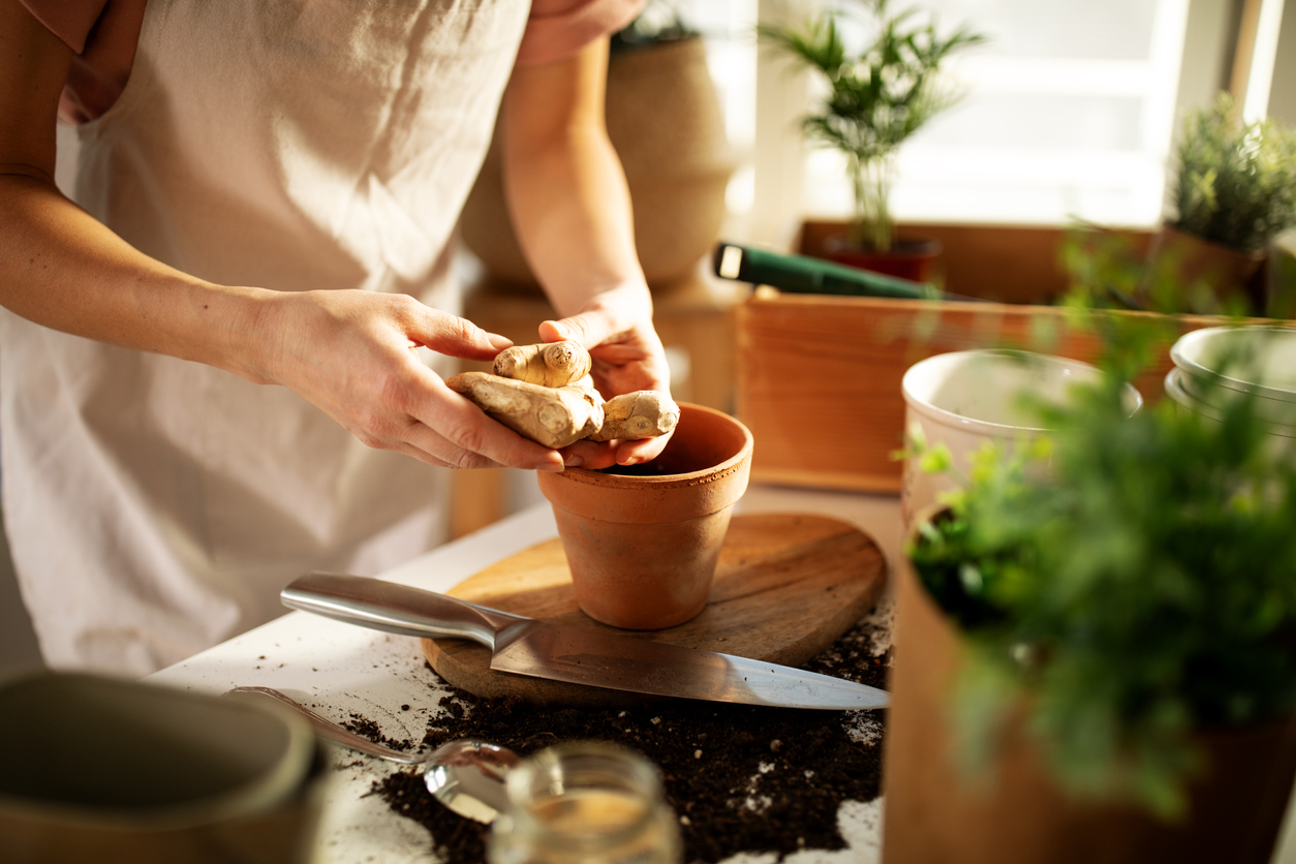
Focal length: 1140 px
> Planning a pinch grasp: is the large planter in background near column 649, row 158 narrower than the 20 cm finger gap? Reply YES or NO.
NO.
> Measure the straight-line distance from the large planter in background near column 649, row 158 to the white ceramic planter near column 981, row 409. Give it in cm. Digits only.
46.9
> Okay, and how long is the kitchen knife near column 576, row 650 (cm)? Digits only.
30.9
